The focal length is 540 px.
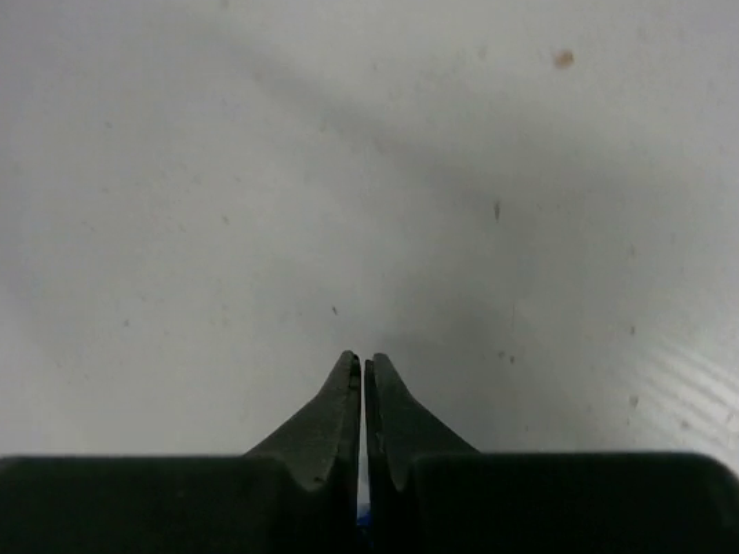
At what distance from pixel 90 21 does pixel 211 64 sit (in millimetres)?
74

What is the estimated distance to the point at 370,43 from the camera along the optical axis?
0.602 feet

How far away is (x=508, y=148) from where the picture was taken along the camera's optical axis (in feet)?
0.538

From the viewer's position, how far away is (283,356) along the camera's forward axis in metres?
0.192

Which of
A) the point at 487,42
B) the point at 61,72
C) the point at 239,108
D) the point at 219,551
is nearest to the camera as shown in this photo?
the point at 219,551

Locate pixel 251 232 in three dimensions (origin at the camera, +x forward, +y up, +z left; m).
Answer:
(0.199, 0.016, 0.043)

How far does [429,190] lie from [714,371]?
0.094m

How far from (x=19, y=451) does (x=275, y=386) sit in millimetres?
142

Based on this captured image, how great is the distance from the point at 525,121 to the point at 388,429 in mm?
111

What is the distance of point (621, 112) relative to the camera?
0.152m

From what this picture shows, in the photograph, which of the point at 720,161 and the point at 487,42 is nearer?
the point at 720,161

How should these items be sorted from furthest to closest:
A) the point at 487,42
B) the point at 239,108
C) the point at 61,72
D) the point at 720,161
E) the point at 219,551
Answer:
the point at 61,72, the point at 239,108, the point at 487,42, the point at 720,161, the point at 219,551

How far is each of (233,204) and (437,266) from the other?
0.271 ft

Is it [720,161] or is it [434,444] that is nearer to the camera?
[434,444]

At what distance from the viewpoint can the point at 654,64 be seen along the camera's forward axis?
0.489 feet

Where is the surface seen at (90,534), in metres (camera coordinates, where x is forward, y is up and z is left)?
(0.031, -0.015, 0.016)

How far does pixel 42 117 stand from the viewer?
24.7cm

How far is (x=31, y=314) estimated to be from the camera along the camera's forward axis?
245mm

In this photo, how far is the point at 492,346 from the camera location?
16.3 centimetres

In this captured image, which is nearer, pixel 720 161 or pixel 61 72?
pixel 720 161

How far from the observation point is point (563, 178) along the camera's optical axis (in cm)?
15.7

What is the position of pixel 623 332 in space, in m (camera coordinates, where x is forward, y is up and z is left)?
(0.149, -0.015, -0.071)
